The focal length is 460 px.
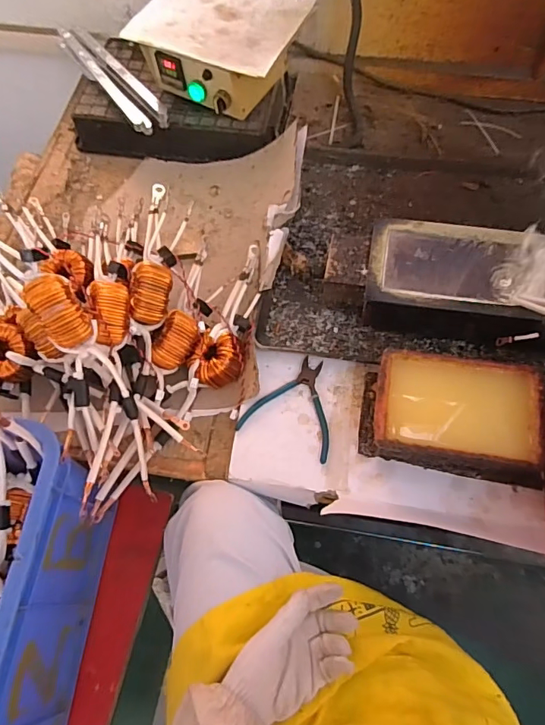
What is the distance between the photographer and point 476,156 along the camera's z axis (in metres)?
0.83

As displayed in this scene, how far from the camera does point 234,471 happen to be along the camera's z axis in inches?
23.17

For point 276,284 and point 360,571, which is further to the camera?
point 360,571

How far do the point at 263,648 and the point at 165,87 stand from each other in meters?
0.87

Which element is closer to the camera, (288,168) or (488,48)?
(288,168)

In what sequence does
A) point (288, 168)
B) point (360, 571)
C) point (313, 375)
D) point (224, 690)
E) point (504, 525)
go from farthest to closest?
1. point (360, 571)
2. point (288, 168)
3. point (313, 375)
4. point (504, 525)
5. point (224, 690)

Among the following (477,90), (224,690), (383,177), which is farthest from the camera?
(477,90)

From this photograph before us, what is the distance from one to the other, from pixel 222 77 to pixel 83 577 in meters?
0.77

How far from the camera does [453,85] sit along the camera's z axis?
902 mm

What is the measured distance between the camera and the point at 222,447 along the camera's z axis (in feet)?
2.06

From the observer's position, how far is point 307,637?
0.47 meters

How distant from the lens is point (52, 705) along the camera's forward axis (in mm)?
520

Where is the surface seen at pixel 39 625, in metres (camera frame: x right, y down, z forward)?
(-0.254, 0.289, 0.496)

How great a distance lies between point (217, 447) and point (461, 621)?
90.3 cm

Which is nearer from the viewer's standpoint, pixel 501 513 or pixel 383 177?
pixel 501 513

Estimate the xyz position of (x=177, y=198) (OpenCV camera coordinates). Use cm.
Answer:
(-16.2, -27.8, 83.5)

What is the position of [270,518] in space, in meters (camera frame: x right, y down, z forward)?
(-0.002, 0.196, 0.562)

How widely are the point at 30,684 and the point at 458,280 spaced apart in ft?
2.26

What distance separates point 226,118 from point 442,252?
0.44m

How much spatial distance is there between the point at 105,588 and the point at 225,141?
728 millimetres

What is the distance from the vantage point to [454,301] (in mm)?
593

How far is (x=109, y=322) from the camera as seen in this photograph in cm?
60.2

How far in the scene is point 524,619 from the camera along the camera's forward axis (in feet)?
3.57
